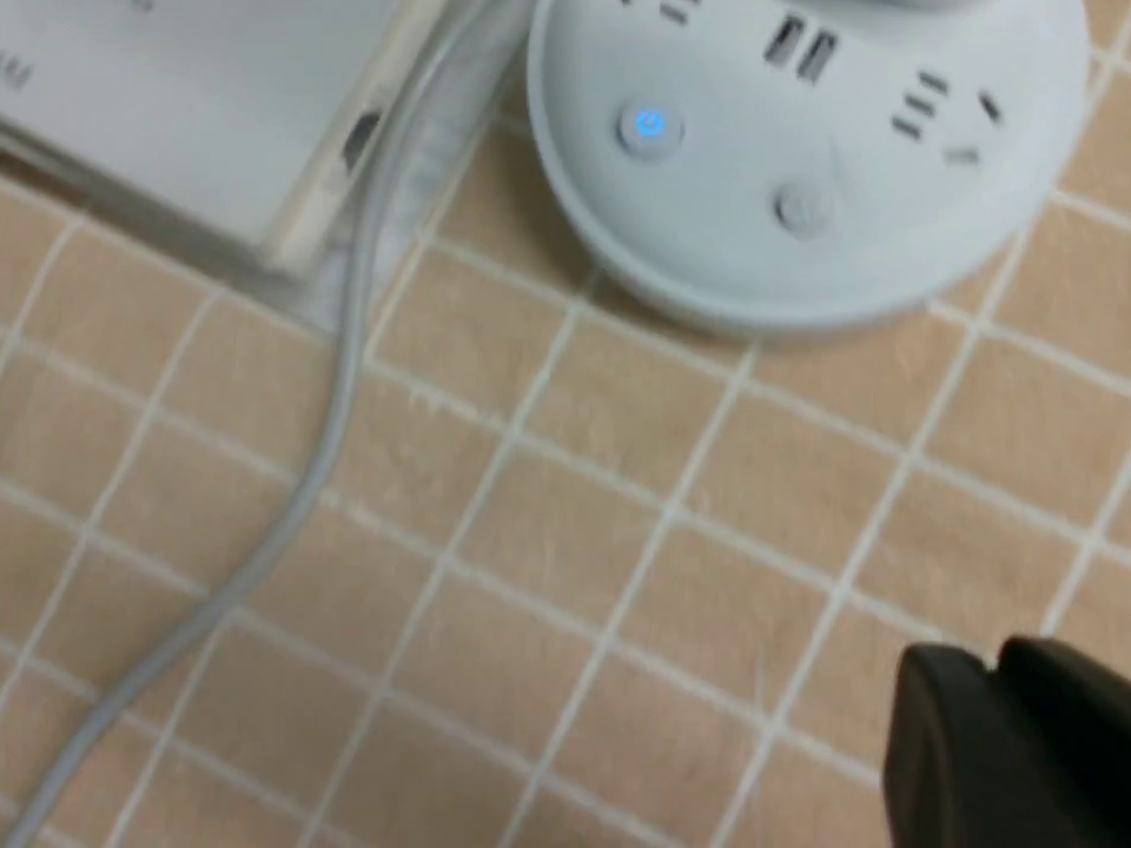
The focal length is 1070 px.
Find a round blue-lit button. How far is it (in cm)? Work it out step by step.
Location: (648, 121)
Edges: (619, 131), (683, 131)
Size in the image = 683 - 619 = 64 px
Real size ≈ 1.6 cm
Distance from the camera = focal length · real size / size in the image = 1070 · 1.6 / 64 = 26.8 cm
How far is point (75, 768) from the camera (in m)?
0.30
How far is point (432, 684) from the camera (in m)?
0.29
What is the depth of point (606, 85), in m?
0.27
